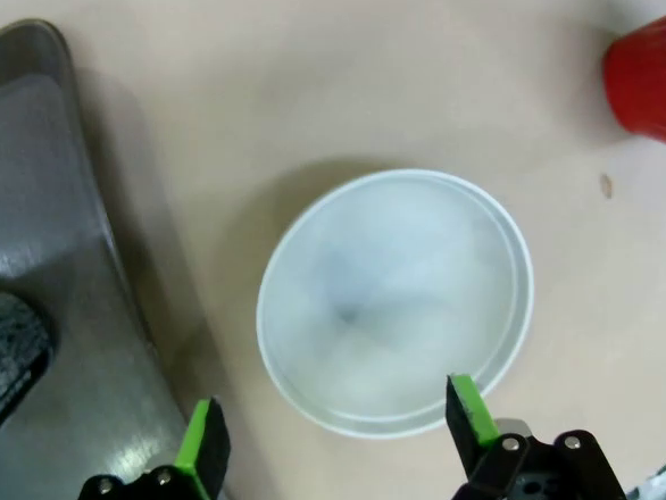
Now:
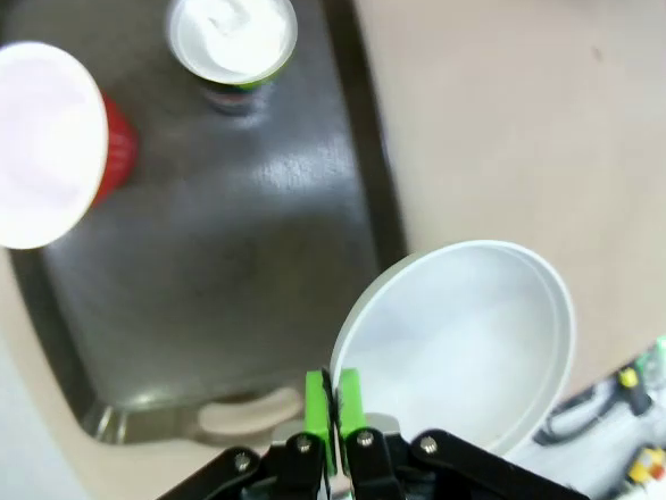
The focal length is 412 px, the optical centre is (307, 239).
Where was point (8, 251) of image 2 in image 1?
out of view
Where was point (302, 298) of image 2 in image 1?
out of view
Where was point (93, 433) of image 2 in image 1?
out of view
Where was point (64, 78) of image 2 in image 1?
out of view
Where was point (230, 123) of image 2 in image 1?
hidden
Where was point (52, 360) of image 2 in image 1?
out of view
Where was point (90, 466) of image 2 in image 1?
out of view
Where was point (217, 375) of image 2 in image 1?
out of view
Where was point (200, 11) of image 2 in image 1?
out of view
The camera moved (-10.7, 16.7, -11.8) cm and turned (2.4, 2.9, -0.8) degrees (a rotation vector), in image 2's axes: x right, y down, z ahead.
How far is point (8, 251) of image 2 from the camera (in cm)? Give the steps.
Same point in image 1: out of view, so can't triangulate
Estimated depth ≈ 26.6 cm
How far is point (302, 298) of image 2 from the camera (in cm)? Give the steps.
Same point in image 1: out of view, so can't triangulate
Estimated depth ≈ 32.1 cm
